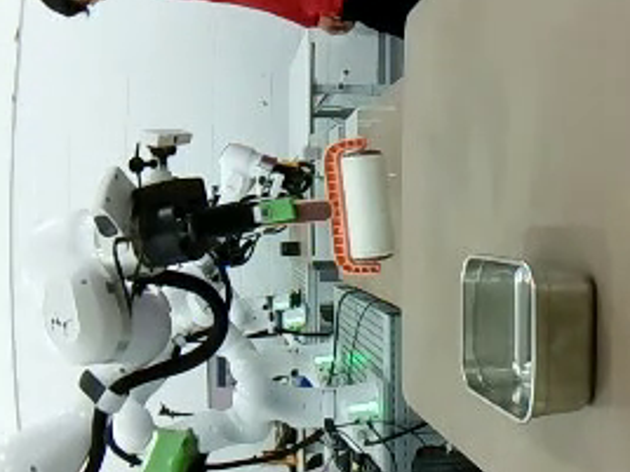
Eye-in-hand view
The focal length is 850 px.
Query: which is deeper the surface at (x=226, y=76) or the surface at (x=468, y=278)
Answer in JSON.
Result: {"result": "surface at (x=226, y=76)"}
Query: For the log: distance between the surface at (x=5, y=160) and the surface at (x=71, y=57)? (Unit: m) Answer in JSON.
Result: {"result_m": 0.66}
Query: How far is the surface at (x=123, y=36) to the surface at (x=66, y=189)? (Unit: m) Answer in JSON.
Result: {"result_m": 0.88}
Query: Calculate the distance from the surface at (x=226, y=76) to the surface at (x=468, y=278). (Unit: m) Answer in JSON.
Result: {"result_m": 4.12}
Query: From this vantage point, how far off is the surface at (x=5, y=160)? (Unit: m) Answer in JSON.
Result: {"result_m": 4.43}
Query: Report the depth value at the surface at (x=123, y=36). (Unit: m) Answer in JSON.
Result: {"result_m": 4.57}
